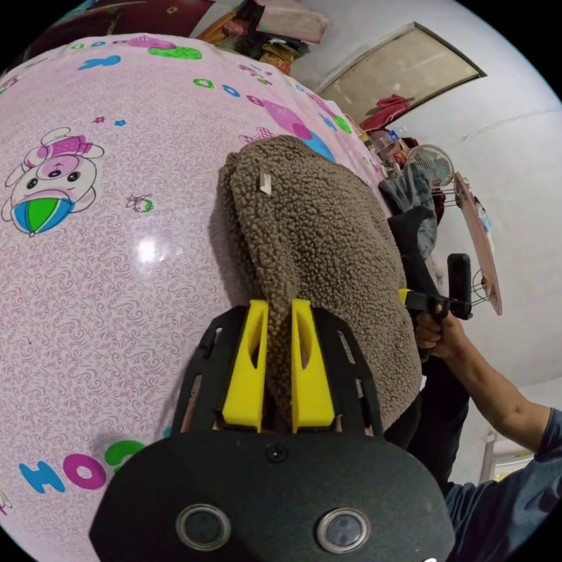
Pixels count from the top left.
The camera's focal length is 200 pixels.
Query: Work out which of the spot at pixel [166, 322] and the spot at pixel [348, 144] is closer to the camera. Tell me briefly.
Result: The spot at pixel [166, 322].
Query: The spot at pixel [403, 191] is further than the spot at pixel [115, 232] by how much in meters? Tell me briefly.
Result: Roughly 0.570 m.
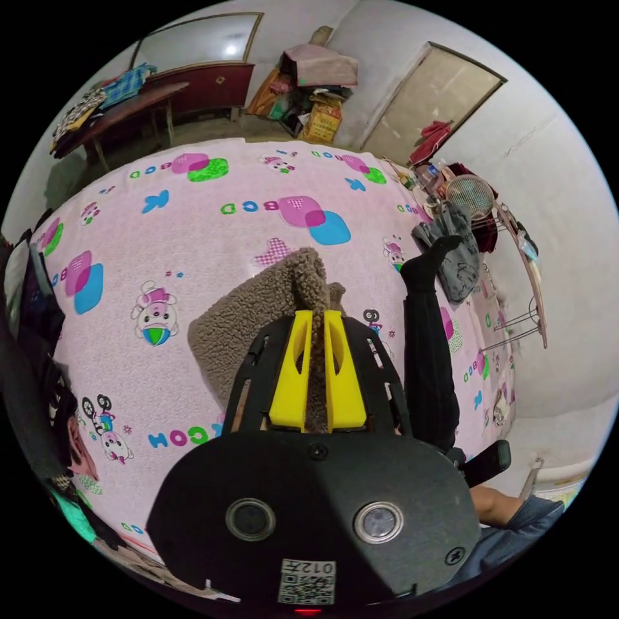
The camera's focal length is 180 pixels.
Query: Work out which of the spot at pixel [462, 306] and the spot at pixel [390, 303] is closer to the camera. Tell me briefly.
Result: The spot at pixel [390, 303].
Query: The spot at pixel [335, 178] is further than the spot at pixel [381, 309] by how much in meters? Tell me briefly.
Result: Roughly 0.080 m.
